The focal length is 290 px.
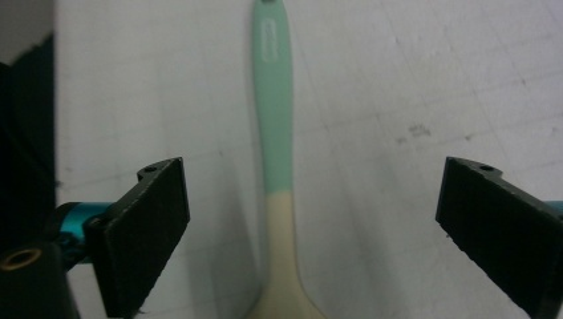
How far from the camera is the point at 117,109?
5.37 inches

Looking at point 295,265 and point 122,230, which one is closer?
point 122,230

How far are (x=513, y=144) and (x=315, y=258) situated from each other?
99 mm

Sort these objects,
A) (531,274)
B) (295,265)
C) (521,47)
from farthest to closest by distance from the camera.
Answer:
1. (521,47)
2. (295,265)
3. (531,274)

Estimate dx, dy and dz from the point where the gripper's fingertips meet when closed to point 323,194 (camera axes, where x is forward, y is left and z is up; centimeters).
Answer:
(0.9, -0.9, -0.8)

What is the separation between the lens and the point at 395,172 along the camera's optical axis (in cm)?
12.3

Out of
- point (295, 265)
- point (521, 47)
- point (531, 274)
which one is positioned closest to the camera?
point (531, 274)

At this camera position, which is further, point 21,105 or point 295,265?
point 21,105

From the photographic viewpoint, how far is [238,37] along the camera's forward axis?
0.14 meters

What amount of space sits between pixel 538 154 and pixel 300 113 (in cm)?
10.4

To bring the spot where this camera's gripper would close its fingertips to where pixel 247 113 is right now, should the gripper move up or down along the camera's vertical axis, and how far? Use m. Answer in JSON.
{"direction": "up", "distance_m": 0.027}

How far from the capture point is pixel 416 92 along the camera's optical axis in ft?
0.44

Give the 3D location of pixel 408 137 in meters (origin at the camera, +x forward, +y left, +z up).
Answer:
(0.127, -0.056, 0.010)

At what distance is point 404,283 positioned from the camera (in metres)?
0.11

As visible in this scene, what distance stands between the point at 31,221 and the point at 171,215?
0.273ft

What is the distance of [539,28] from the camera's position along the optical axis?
141 millimetres

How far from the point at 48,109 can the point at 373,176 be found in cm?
15.5

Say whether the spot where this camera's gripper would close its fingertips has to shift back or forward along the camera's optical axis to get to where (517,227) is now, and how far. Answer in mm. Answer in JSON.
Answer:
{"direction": "back", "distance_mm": 48}

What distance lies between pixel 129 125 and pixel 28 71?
0.06 meters

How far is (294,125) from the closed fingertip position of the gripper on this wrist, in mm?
29

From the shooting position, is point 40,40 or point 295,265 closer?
point 295,265

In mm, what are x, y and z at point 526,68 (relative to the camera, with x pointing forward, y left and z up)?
(135, -116, 43)

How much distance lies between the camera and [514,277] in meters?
0.07

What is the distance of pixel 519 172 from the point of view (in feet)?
0.40

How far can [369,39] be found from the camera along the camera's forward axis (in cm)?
14.3

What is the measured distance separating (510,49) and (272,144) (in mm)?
124

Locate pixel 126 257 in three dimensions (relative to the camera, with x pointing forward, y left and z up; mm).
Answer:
(62, 33, -21)
